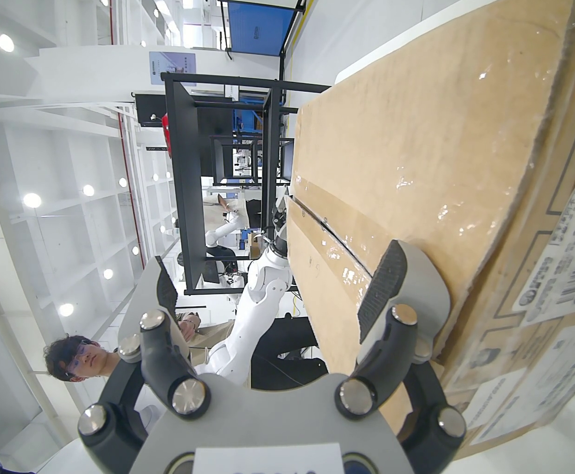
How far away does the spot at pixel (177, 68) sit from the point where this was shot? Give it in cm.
304.0 cm
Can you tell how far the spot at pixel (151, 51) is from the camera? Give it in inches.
115.5 in
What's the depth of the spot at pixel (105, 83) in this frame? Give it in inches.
120.0 in
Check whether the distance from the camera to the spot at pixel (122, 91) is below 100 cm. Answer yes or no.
no
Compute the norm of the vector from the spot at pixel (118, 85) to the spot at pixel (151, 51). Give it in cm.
71.6 cm
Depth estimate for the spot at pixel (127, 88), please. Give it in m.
3.107 m
